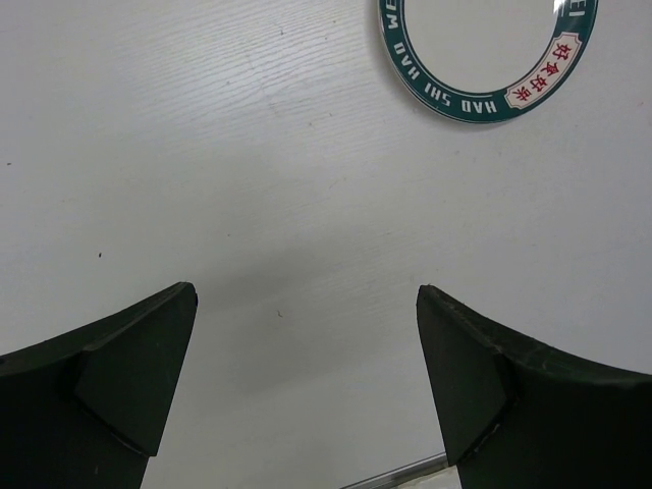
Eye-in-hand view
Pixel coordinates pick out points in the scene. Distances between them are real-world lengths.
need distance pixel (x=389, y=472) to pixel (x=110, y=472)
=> The 3D distance between pixel (x=389, y=472) and pixel (x=110, y=472) comes to 400 millimetres.
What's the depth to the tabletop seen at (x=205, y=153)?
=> The camera sees the tabletop seen at (x=205, y=153) at a depth of 328 millimetres.
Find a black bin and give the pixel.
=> I can't spot any black bin.
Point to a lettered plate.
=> (x=449, y=102)
